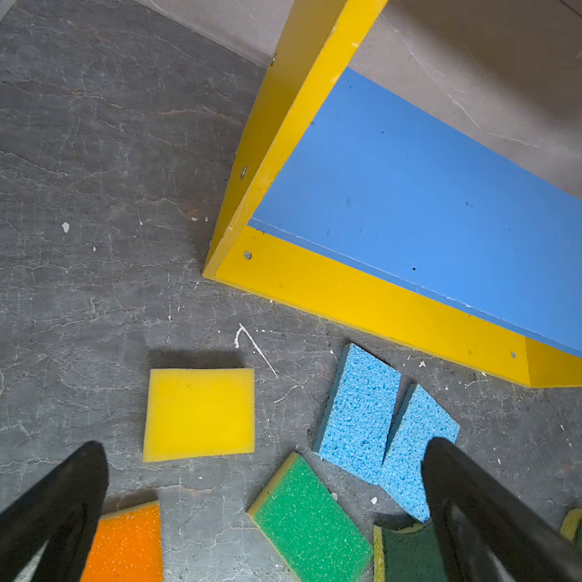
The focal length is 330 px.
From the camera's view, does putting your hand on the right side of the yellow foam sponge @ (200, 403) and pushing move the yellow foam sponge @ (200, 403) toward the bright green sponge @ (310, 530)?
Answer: no
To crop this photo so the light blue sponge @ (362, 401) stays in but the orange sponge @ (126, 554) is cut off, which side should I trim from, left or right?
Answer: left
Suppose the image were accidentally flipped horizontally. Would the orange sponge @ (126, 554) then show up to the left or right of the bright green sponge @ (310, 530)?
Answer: right
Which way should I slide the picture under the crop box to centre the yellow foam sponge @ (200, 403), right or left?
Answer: right
